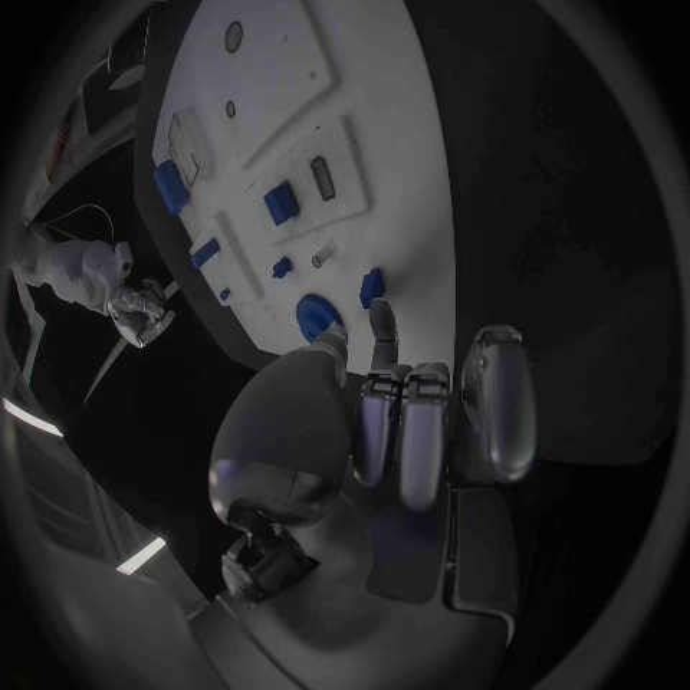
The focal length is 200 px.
Q: I need to know: is the spot at x=453, y=341 over 4.4 in from the camera?
A: yep
Q: Depth check: which is nearer the camera, the spot at x=407, y=332 or the spot at x=450, y=285?
A: spot at x=450, y=285
Q: Tell me which of the spot at x=450, y=250 and the spot at x=350, y=302 sits nearer to the lens.
A: spot at x=450, y=250
Q: Of the spot at x=407, y=160 and the spot at x=462, y=298, which sits deeper in the scene?
A: spot at x=462, y=298
Q: Determine the distance from the spot at x=407, y=160 to the spot at x=453, y=341. Report lengths in inches. Leave out the unit.
A: 4.6
Q: How far is the spot at x=450, y=250 located from the spot at x=462, y=298? Report lengths in inches. Leave out the unit.
A: 1.3
Q: Please give distance of the spot at x=407, y=332 from the spot at x=350, y=302. Report lengths in inches. Leave out the unit.
A: 2.3
